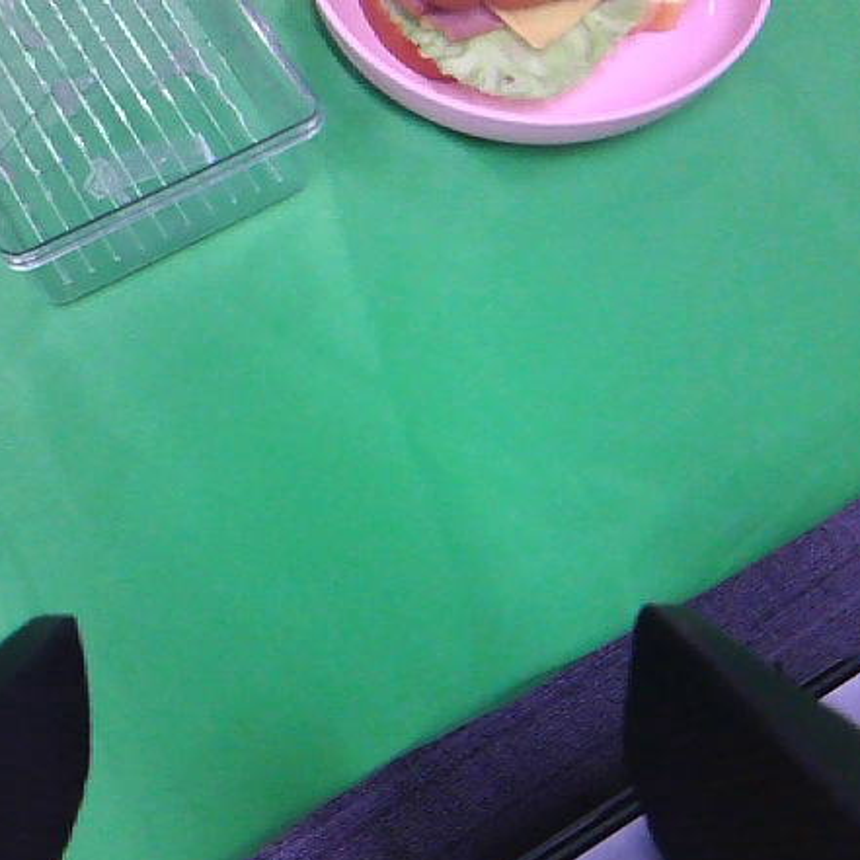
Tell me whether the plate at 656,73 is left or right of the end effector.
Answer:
That's right.
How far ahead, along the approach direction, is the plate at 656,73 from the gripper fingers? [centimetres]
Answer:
35.8 centimetres or so.
